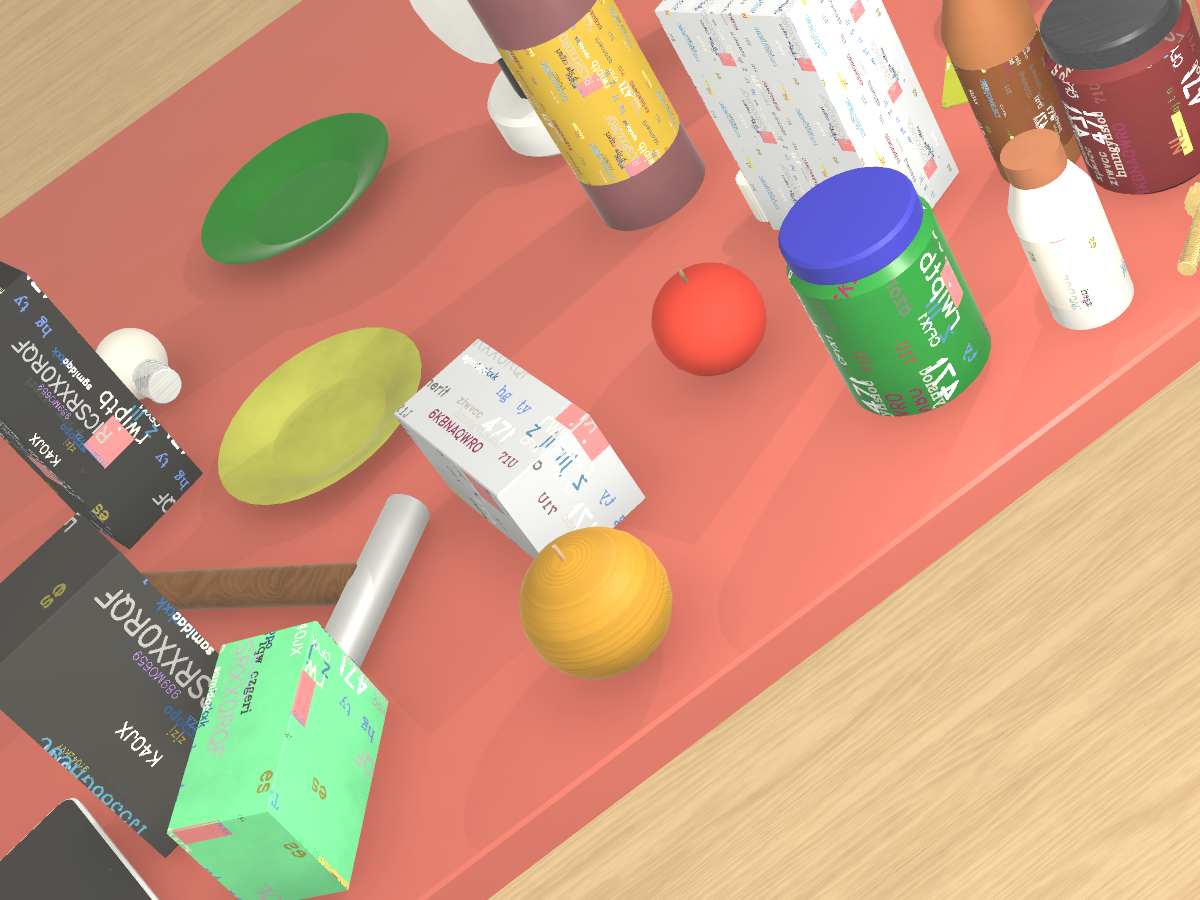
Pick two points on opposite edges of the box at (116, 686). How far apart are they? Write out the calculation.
Physical span ~ 9.5 cm
Opposite edges: (50, 753), (184, 619)
Span in the image = sqrt((184 - 50)**2 + (753 - 619)**2) = 190 px
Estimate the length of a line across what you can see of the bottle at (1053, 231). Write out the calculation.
Physical span ~ 4.3 cm
Opposite edges: (1022, 245), (1103, 211)
Span in the image = sqrt((1103 - 1022)**2 + (245 - 211)**2) = 88 px
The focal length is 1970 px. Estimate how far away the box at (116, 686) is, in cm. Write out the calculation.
Distance = focal length * physical span / span in the image = 1970 * 9.5 / 190 = 98.5 cm
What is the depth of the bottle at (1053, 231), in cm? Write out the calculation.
Distance = focal length * physical span / span in the image = 1970 * 4.3 / 88 = 96.3 cm
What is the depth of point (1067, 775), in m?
1.665
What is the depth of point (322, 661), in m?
1.020
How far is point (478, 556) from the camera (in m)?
1.118
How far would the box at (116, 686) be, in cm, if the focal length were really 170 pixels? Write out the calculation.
Distance = focal length * physical span / span in the image = 170 * 9.5 / 190 = 8.5 cm
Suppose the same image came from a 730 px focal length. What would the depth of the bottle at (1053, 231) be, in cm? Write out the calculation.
Distance = focal length * physical span / span in the image = 730 * 4.3 / 88 = 35.7 cm
